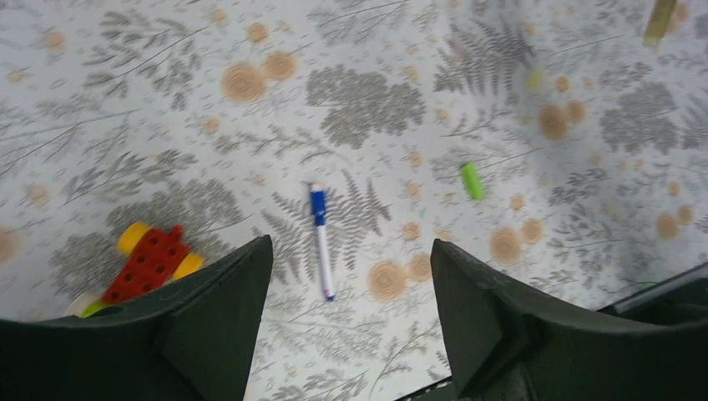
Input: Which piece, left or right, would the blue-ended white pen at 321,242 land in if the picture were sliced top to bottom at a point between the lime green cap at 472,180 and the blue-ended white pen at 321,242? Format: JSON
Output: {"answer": "left"}
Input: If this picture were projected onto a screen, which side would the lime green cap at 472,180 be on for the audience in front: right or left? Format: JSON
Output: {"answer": "right"}
